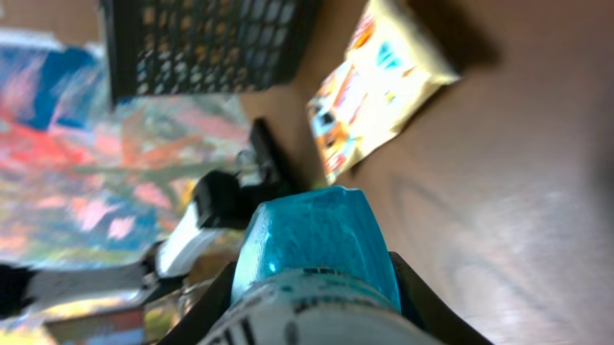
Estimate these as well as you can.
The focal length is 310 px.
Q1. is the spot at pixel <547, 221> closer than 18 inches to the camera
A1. yes

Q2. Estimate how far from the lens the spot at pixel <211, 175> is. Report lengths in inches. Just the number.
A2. 18.8

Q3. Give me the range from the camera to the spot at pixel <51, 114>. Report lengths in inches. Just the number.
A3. 33.3

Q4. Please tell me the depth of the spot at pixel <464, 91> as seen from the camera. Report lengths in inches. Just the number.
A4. 10.7

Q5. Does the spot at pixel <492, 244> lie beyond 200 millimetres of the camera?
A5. yes

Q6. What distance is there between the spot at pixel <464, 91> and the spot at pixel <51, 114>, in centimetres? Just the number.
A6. 101.7

